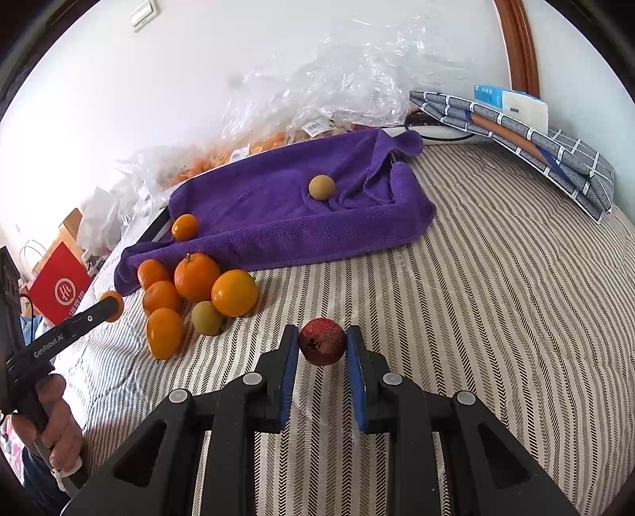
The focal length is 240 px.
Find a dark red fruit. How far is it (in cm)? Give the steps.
Location: (321, 342)
Edge pixels: (312, 319), (333, 363)
Span in pixels = sqrt((333 - 312)^2 + (363 - 319)^2) = 49 px
Real span: about 2.4 cm
Distance = focal length * real span / span in pixels = 240 * 2.4 / 49 = 11.8 cm
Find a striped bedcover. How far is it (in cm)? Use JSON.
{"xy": [495, 298], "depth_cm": 12.6}
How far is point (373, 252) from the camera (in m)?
0.182
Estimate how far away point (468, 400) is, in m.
0.061
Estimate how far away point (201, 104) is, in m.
0.407
